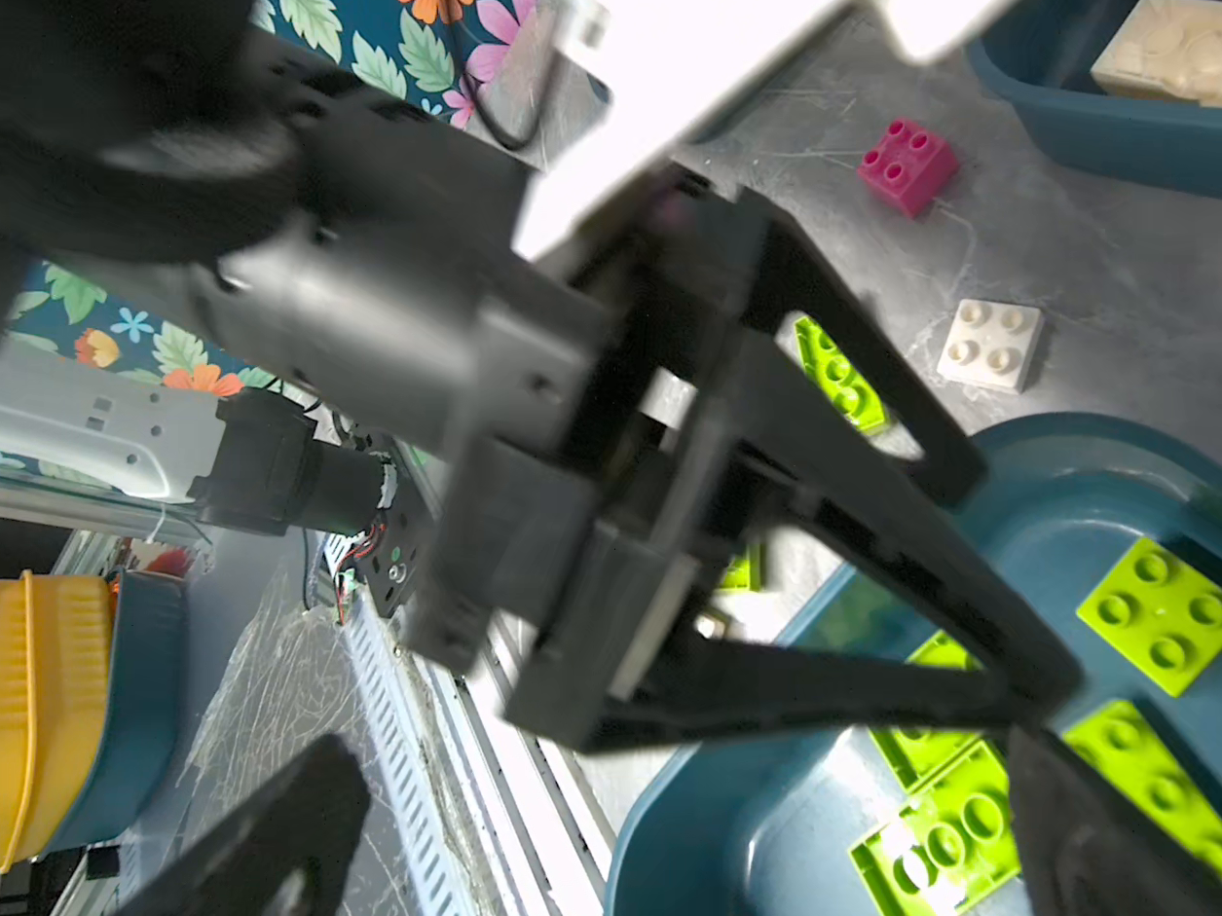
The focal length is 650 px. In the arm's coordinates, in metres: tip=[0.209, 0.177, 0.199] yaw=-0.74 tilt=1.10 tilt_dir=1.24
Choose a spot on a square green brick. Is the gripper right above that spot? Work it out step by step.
Square green brick: pixel (1156, 608)
Going straight down, the gripper lands at: (998, 759)
Gap right in the picture ≈ 0.058 m
Gap up in the picture ≈ 0.037 m
Picture right, in the arm's axes = (cos(yaw), sin(yaw)) = (cos(-0.74), sin(-0.74)) = (0.738, -0.674)
Picture up, in the arm's axes = (-sin(yaw), cos(yaw)) = (0.674, 0.738)
Move = gap right × picture right + gap up × picture up = 0.058 × (0.738, -0.674) + 0.037 × (0.674, 0.738) = (0.068, -0.012) m
Goal = tip + move = (0.209, 0.177) + (0.068, -0.012) = (0.277, 0.165) m
Length of the move = √(0.068² + (-0.012)²) = 0.069 m
Lined up (within 0.02 m)? 0.069 ≥ 0.02, so no
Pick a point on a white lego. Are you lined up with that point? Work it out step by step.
White lego: pixel (1208, 53)
Going straight down, the gripper lands at: (998, 759)
Gap right in the picture ≈ 0.125 m
Gap up in the picture ≈ 0.206 m
Picture right, in the arm's axes = (cos(yaw), sin(yaw)) = (cos(-0.74), sin(-0.74)) = (0.738, -0.674)
Picture up, in the arm's axes = (-sin(yaw), cos(yaw)) = (0.674, 0.738)
Move = gap right × picture right + gap up × picture up = 0.125 × (0.738, -0.674) + 0.206 × (0.674, 0.738) = (0.231, 0.068) m
Goal = tip + move = (0.209, 0.177) + (0.231, 0.068) = (0.440, 0.245) m
Length of the move = √(0.231² + 0.068²) = 0.241 m
Lined up (within 0.02 m)? 0.241 ≥ 0.02, so no
